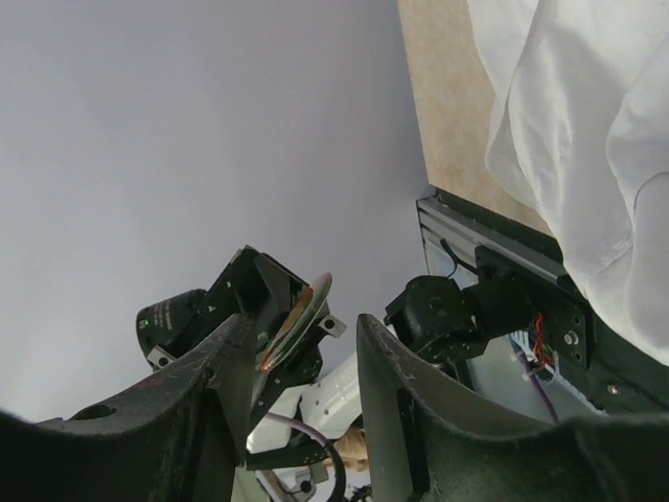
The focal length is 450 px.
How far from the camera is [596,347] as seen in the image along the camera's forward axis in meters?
0.415

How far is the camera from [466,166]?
57.1cm

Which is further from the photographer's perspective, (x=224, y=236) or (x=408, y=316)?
(x=224, y=236)

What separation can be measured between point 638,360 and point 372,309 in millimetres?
494

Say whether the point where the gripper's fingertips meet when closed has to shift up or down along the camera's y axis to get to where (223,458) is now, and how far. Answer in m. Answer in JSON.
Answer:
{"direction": "down", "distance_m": 0.021}

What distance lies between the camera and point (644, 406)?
1.219 feet

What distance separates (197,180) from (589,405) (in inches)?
23.05

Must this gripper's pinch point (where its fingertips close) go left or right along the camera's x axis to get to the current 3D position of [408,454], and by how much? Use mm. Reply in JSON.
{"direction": "right", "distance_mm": 21}

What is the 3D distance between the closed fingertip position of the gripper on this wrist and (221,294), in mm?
130

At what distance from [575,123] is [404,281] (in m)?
0.531

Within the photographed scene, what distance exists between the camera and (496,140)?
41.3 cm

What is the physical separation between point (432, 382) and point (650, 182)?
0.223 meters

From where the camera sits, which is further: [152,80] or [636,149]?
[152,80]

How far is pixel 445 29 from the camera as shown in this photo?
513 millimetres

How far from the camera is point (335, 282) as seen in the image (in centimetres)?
79.8

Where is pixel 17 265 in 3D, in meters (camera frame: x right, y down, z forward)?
(-0.492, 0.022, 0.674)

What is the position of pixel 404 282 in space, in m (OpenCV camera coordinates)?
(0.125, 0.058, 0.824)

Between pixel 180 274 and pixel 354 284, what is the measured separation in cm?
30.0

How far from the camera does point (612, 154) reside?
0.914ft

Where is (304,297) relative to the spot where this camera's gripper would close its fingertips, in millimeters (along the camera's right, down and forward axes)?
(-5, 2, 79)

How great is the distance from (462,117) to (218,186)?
375 mm

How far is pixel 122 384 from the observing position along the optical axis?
774mm

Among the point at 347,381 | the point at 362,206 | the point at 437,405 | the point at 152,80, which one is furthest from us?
the point at 362,206

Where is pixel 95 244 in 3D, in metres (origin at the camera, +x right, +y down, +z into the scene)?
(-0.375, -0.011, 0.689)

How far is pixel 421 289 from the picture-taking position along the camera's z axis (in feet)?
1.562

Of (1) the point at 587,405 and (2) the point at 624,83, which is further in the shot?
(1) the point at 587,405

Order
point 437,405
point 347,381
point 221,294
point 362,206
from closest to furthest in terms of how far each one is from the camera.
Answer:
point 437,405
point 221,294
point 347,381
point 362,206
